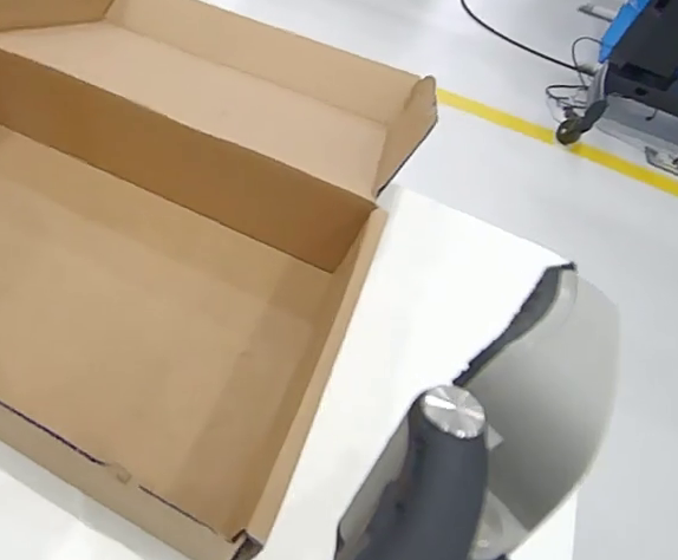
**How far is the white table at [468, 254] located from the open cardboard box at [90, 304]?
(1) 8 in
(2) 5 in
(3) 11 in**
3

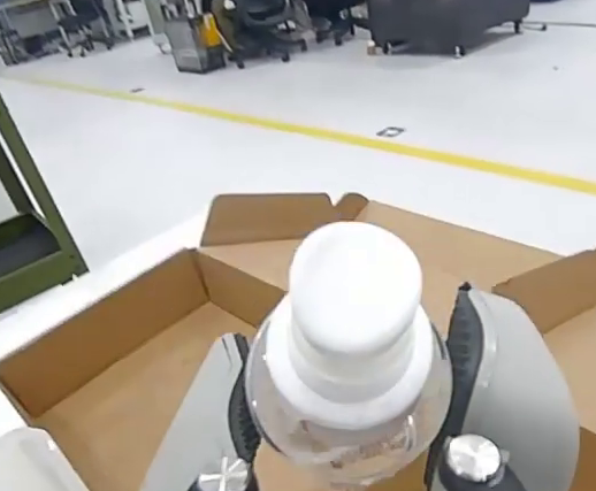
**How far is point [76, 125] located from point [201, 147]?
(1) 80 in
(2) 51 in**
2

